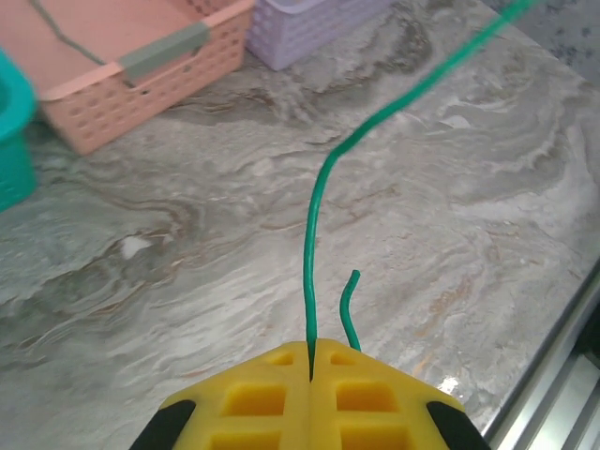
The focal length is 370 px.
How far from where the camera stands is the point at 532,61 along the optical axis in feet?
1.622

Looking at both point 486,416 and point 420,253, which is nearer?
point 486,416

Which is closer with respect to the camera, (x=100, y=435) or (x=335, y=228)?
(x=100, y=435)

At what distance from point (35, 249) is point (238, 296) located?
16.2 cm

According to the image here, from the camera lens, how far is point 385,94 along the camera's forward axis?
419mm

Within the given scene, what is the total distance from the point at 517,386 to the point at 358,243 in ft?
0.578

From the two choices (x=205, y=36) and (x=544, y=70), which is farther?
(x=544, y=70)

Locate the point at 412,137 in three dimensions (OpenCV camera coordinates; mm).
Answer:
(118, -96, 398)

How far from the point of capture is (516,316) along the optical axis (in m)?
0.328

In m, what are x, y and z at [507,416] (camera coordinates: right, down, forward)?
(0.161, 0.152, 0.288)

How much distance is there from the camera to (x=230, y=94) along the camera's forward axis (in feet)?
1.249

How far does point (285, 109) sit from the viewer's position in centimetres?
38.5

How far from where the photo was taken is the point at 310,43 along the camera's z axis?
0.406m

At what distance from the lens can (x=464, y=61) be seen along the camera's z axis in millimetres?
469

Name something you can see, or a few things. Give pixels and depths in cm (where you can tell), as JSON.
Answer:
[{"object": "thin green wire", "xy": [310, 272]}, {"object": "grey marbled bench", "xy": [169, 253], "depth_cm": 30.0}]

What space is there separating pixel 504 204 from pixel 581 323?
0.130 m

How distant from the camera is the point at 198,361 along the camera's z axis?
0.269 metres

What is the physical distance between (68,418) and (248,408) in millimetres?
241
